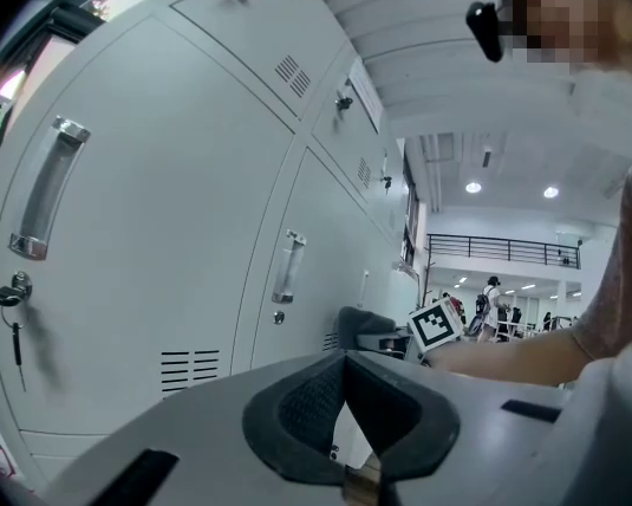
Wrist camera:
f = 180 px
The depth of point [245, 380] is 71 millimeters.
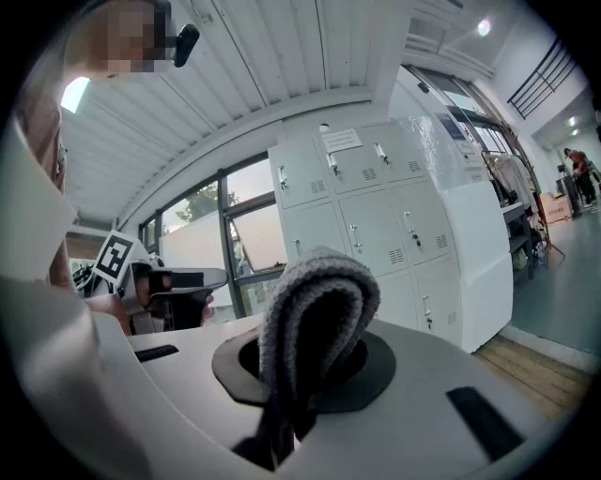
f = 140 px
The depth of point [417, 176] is 636 millimeters.
